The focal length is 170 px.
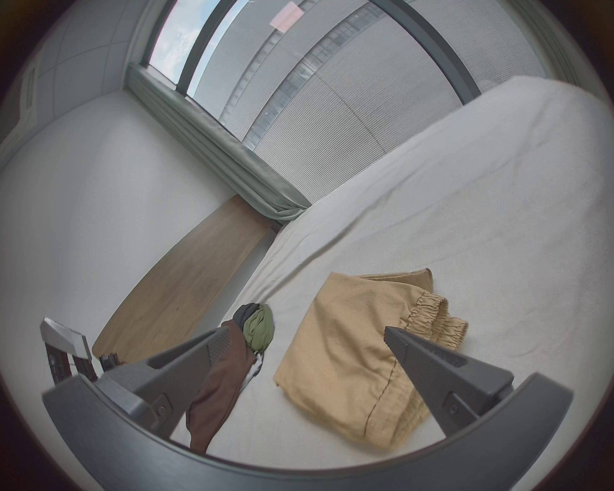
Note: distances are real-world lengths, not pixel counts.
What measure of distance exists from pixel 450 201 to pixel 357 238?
237 millimetres

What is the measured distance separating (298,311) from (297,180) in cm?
104.2

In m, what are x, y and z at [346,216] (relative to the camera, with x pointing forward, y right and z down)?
(0.576, 0.145, -0.105)

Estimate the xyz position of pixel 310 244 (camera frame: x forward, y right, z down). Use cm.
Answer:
(65.1, 1.7, -0.8)

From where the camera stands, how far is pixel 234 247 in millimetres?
1079

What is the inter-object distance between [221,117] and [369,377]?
5.307 feet

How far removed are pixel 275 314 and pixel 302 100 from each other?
1.176m

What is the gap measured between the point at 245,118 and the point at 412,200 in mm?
1251

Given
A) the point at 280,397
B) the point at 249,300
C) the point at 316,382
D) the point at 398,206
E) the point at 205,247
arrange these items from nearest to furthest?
the point at 316,382 < the point at 280,397 < the point at 398,206 < the point at 249,300 < the point at 205,247

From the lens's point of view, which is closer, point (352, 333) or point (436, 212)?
point (352, 333)

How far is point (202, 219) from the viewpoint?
1.029 meters

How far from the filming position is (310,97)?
806 millimetres

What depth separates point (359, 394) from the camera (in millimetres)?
128

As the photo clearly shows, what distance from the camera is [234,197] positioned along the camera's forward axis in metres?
1.237

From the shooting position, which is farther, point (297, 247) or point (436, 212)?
point (297, 247)

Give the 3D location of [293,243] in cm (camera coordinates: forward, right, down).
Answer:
(83.8, -6.6, -1.7)

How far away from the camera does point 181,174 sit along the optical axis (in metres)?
1.020

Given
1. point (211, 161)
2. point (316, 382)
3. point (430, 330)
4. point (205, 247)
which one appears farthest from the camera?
point (211, 161)

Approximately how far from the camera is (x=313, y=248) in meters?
0.594

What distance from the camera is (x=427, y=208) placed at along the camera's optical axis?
11.61 inches

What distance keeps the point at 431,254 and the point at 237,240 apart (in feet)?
3.682

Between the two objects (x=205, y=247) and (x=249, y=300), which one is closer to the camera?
(x=249, y=300)

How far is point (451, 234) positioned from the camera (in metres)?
0.215
